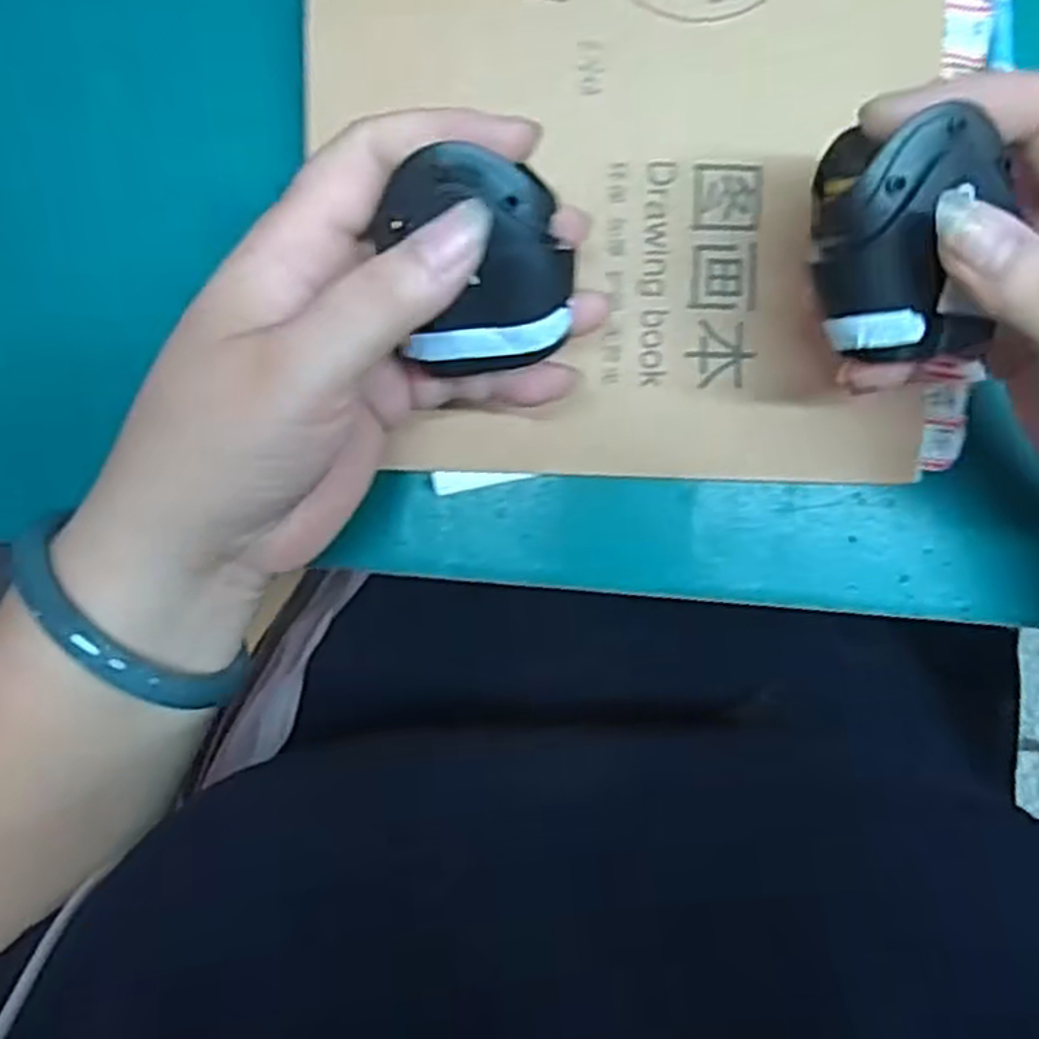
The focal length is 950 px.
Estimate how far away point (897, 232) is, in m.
0.223
